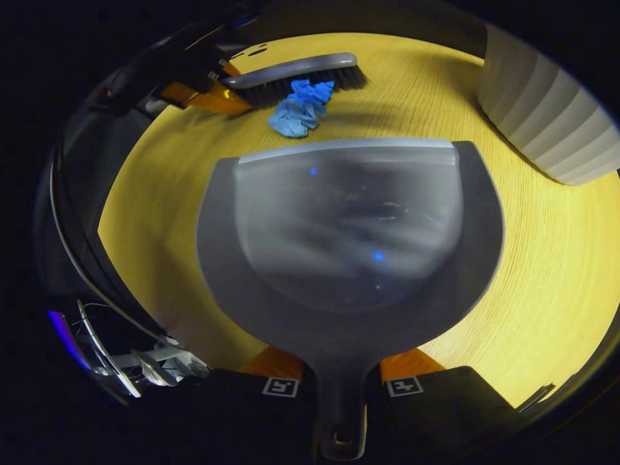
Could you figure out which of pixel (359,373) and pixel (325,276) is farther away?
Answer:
pixel (325,276)
